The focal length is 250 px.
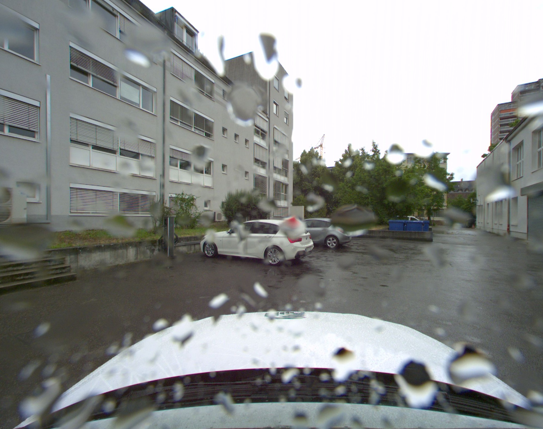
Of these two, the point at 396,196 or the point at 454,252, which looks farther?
the point at 396,196

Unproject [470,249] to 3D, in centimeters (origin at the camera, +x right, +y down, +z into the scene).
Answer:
(936, 162, 1108)

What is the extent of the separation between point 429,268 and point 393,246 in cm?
584

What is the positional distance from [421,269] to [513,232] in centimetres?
2082

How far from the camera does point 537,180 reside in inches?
608

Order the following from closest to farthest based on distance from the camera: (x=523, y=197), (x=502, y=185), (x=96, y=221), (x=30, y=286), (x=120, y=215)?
1. (x=30, y=286)
2. (x=96, y=221)
3. (x=120, y=215)
4. (x=523, y=197)
5. (x=502, y=185)

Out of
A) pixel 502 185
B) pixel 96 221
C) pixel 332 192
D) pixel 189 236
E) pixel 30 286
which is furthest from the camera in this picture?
pixel 332 192

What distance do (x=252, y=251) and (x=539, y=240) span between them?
19355 mm

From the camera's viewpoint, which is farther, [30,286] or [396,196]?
[396,196]

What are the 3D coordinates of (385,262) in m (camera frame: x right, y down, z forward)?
(4.01, 1.65, 8.37)

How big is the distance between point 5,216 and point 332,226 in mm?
12772

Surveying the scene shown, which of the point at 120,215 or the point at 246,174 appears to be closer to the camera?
the point at 120,215

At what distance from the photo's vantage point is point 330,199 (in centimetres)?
4295

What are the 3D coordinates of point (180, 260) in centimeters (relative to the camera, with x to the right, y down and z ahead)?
(-308, 153, 847)

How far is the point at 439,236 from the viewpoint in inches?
763

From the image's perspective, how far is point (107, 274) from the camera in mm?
7028

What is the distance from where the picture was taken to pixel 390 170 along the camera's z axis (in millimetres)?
24037

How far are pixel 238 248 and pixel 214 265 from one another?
1.07m

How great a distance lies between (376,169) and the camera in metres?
24.4

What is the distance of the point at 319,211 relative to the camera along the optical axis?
27.4 meters

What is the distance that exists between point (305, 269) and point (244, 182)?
1707 centimetres

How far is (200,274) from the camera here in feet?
21.5

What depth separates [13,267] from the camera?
5346 mm
